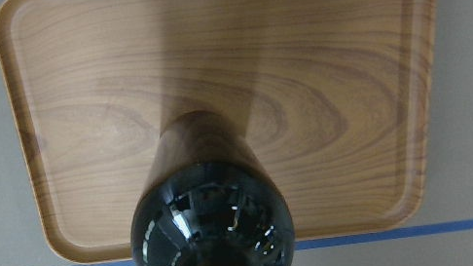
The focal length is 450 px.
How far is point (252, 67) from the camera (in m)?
0.336
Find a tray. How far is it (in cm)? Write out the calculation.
Pixel: (309, 48)
Endpoints: (19, 129), (429, 81)
Span in pixels = sqrt((429 - 19)**2 + (129 - 81)**2) = 413 px
Physical span ~ 31.5 cm
Distance from the camera = focal length * physical span / span in pixels = 450 * 31.5 / 413 = 34.3 cm
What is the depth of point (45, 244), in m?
0.385
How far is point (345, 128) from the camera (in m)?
0.353
